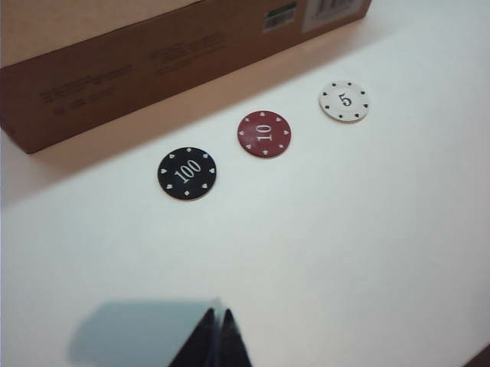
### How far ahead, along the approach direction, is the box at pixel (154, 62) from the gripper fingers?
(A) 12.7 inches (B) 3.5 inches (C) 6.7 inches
C

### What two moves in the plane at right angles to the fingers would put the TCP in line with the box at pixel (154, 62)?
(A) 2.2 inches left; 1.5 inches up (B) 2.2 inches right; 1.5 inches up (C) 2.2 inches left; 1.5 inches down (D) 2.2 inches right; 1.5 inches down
A

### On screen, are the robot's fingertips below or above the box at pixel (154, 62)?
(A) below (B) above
A

